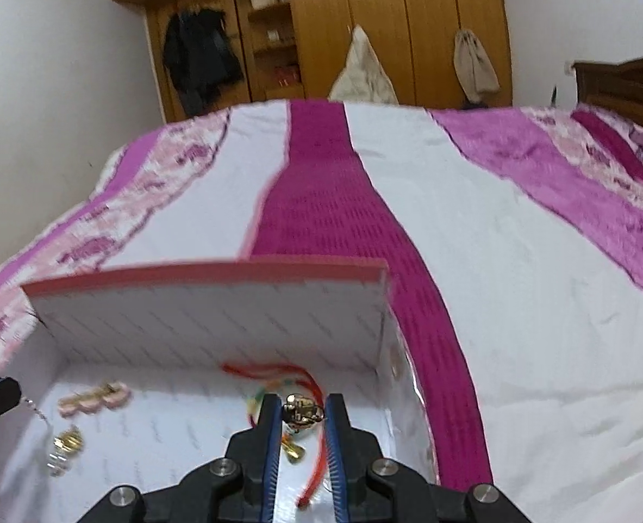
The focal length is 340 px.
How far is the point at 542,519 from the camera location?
98 mm

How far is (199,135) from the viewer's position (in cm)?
97.9

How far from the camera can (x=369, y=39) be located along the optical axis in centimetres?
197.8

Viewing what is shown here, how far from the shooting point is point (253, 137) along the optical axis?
939 mm

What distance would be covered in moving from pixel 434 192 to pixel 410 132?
48.0cm

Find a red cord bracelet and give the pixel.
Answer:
[278, 378]

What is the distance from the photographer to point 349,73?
6.689ft

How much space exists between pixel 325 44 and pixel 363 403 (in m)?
2.46

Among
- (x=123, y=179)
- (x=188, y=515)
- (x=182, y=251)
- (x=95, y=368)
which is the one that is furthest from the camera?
(x=123, y=179)

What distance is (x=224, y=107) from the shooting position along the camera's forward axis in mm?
2710

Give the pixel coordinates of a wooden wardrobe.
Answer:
(354,14)

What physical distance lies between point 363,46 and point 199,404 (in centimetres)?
235.7

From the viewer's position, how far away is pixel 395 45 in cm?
199.1

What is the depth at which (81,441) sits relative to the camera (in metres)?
0.15

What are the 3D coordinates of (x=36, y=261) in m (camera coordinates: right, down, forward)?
(-0.517, -0.028, 0.448)

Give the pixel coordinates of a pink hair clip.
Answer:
(96, 400)

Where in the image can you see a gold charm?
[303,412]

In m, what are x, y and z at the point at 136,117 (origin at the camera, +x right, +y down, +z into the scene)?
(-1.511, -1.294, 2.331)

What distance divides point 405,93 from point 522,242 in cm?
222.4

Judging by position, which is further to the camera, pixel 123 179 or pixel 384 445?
pixel 123 179
